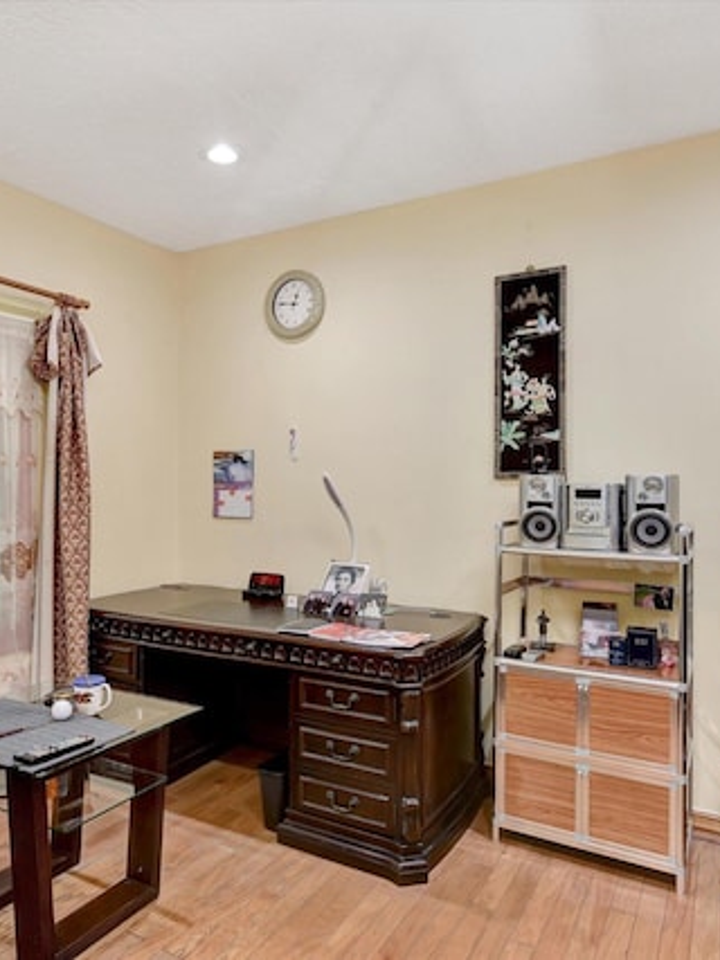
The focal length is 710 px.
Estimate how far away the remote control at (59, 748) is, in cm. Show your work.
Opposite edges: (15, 760), (96, 740)
Physical span across the view ~ 22.5 cm
Span in pixels = sqrt((96 - 15)**2 + (760 - 740)**2) = 83 px
Distance from the camera = focal length * physical span / span in pixels = 710 * 22.5 / 83 = 192.5 cm
